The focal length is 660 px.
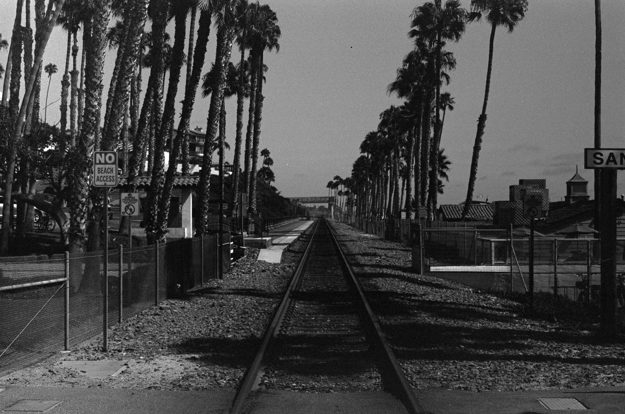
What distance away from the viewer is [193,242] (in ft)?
63.8

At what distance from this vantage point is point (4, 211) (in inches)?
965

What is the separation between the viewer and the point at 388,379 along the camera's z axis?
8.66m

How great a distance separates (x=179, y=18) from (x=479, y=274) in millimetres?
14401

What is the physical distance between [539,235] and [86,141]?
15.6 metres

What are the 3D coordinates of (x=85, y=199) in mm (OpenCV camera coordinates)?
(-6013, -197, 17484)

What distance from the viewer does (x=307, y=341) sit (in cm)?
1163

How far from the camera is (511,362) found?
995 cm

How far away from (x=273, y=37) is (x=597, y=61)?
2994 centimetres

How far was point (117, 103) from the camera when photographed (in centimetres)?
1845

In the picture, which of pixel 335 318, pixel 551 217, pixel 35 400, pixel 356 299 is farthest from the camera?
pixel 551 217

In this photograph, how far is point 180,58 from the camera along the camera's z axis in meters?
24.4

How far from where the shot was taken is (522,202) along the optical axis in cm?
1573

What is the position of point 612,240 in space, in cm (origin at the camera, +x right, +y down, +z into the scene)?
(553, 62, 1216)

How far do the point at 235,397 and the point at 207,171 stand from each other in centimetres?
2233

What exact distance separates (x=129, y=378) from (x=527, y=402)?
514 cm

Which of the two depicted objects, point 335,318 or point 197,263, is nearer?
point 335,318

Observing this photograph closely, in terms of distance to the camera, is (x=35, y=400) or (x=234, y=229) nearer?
(x=35, y=400)

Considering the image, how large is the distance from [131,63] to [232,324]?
352 inches

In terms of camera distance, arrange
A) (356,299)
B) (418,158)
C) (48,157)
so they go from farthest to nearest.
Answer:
(418,158) → (48,157) → (356,299)

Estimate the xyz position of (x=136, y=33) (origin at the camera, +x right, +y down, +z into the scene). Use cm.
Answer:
(-510, -502, 1916)

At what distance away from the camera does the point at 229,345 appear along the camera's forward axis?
37.2 feet

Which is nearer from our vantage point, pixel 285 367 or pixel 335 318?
pixel 285 367
